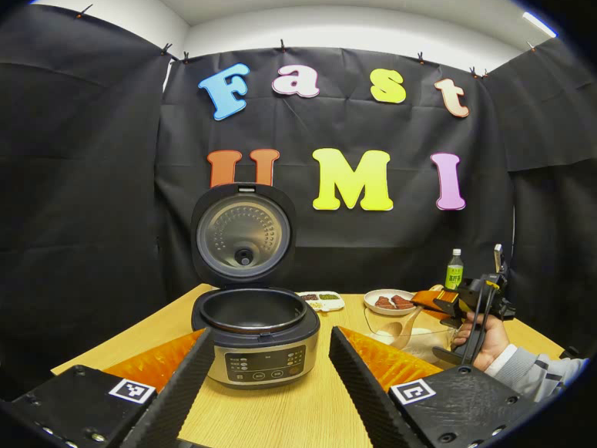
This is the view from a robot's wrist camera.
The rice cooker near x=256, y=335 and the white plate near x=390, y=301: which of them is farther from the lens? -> white plate
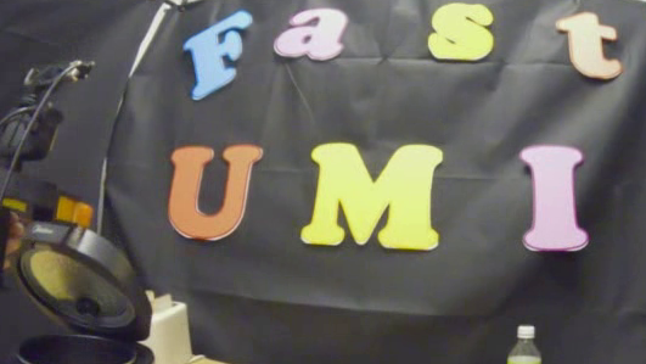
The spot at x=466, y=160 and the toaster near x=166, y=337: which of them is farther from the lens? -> spot at x=466, y=160
